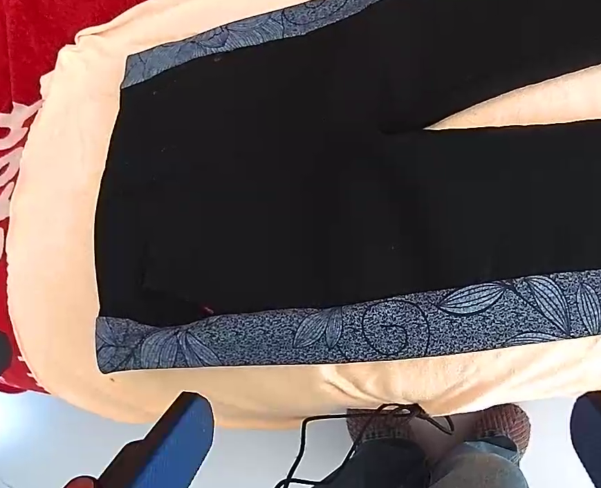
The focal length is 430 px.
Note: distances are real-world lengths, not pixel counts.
Prompt: I'm wondering how far pixel column 587, row 189 is from pixel column 373, row 7.
Response: Approx. 26.1cm

Prompt: Pixel column 77, row 45 from pixel column 70, row 46, distance?
Response: Approx. 1.6cm

Prompt: please estimate depth for pixel column 587, row 189
Response: Approx. 25.3cm

